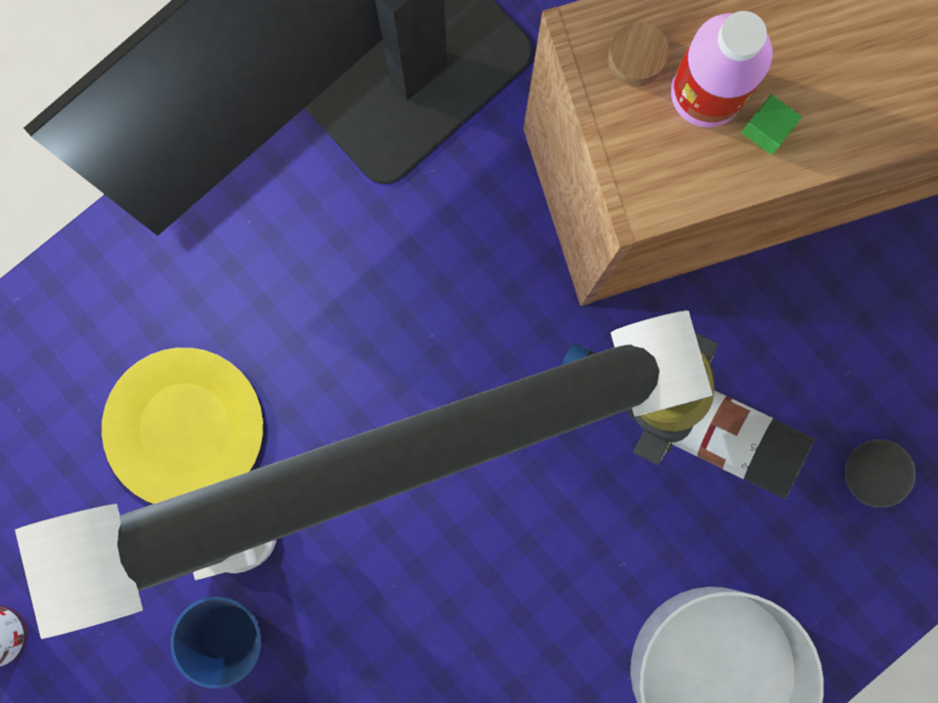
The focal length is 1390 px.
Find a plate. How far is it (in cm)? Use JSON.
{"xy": [181, 424], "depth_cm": 140.0}
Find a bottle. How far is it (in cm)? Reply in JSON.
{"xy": [721, 68], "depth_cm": 95.0}
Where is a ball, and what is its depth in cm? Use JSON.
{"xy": [879, 473], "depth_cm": 133.6}
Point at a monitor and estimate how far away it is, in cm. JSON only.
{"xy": [262, 76], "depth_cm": 113.2}
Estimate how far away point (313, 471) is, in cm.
85.6
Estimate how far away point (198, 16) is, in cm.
94.2
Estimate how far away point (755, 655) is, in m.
1.381
